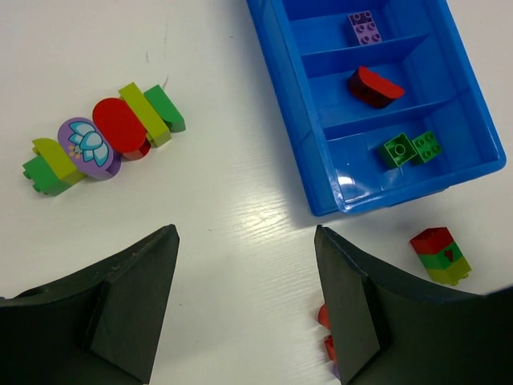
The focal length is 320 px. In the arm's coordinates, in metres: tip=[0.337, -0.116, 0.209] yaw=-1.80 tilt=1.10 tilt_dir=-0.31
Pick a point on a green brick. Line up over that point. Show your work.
Green brick: pixel (397, 150)
Spot straight below the gripper: (223, 251)
Error right in the picture: about 0.209 m
Error up in the picture: about 0.120 m
Picture right, in the arm's axes = (cos(yaw), sin(yaw)) = (cos(-1.80), sin(-1.80)) = (-0.227, -0.974)
Picture up, in the arm's axes = (-sin(yaw), cos(yaw)) = (0.974, -0.227)
Move = error right * picture right + error up * picture up = 0.209 * (-0.227, -0.974) + 0.120 * (0.974, -0.227) = (0.069, -0.231) m
New position = tip + move = (0.337, -0.116) + (0.069, -0.231) = (0.406, -0.347) m
Distance to move = sqrt(0.069^2 + (-0.231)^2) = 0.241 m
Lined up before the move (within 0.02 m)? 0.241 >= 0.02, so no
